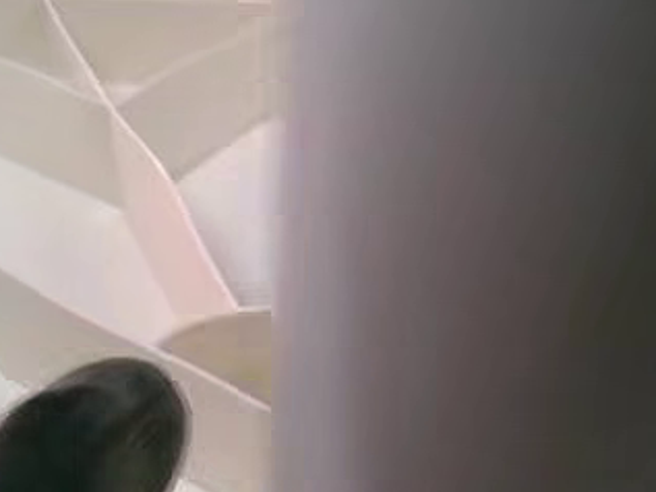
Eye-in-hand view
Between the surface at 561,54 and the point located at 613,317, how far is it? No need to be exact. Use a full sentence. The direct distance between the point located at 613,317 and the surface at 561,54 works out to 0.02 meters.
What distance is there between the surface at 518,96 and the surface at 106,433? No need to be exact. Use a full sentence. The surface at 518,96 and the surface at 106,433 sit about 0.05 meters from each other.
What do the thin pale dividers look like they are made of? They look like thin cardboard or plastic, though the blur makes it hard to be sure.
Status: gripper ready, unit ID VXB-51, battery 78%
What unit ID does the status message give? VXB-51
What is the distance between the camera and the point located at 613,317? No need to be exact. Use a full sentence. In camera coordinates, the point located at 613,317 has a depth of 0.06 meters.
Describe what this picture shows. A blurry close-up shows pale, thin-walled compartments on the left with a dark rounded object at the bottom left, while a large out-of-focus grey surface blocks the right side.
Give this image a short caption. Pale dividers beside a blurry grey surface
